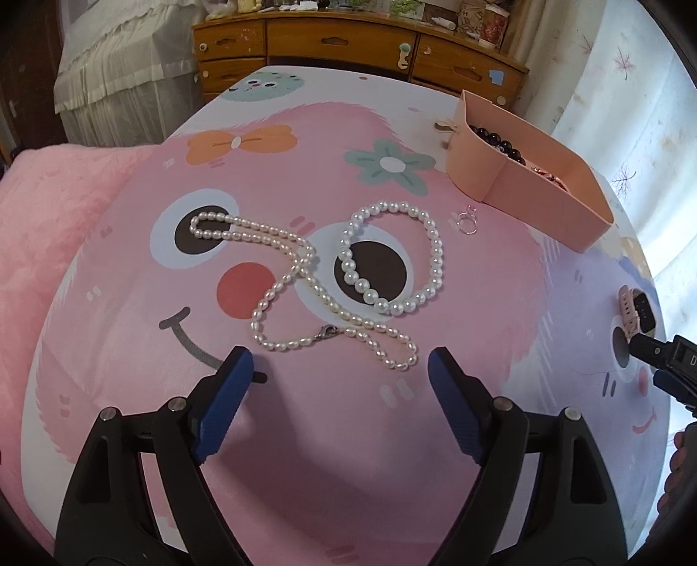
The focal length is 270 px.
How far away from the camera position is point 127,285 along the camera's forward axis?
0.13 meters

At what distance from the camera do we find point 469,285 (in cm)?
15.3

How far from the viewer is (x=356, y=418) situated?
11.2 centimetres

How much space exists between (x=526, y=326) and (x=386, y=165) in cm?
16.0

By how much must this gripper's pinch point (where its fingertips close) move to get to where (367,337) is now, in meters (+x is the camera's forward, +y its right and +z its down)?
(0.000, 0.013, -0.003)

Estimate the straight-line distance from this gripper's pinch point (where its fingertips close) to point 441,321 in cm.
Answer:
5.6

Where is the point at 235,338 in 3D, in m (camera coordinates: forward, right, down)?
(0.126, -0.055, 0.033)

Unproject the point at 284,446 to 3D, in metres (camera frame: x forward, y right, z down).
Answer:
(0.102, -0.026, 0.079)

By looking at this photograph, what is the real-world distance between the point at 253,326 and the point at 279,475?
0.247ft

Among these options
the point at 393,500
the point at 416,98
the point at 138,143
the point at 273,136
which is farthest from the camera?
the point at 138,143

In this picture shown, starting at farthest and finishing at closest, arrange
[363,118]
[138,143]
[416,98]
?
[138,143]
[416,98]
[363,118]

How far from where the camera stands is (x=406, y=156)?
8.46 inches

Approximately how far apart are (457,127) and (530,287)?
14.4cm

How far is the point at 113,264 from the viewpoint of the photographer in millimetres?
139

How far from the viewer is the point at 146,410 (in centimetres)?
9.9

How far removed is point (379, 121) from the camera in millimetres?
245

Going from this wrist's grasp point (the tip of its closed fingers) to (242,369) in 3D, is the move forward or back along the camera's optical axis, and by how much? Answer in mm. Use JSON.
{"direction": "back", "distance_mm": 30}

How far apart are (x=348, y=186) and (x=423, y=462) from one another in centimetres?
17.9

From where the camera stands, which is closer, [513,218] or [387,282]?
[387,282]

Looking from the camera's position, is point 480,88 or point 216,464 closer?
point 216,464

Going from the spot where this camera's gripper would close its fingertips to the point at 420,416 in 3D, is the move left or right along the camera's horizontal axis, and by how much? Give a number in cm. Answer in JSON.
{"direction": "right", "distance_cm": 3.8}

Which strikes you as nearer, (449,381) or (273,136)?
(449,381)

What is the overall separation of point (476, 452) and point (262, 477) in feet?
0.30

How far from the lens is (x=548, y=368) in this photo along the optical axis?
0.13m

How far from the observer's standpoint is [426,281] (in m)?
0.15

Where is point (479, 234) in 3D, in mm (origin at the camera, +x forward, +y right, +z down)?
(175, 99, -28)

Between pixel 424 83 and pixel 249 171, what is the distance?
766 mm
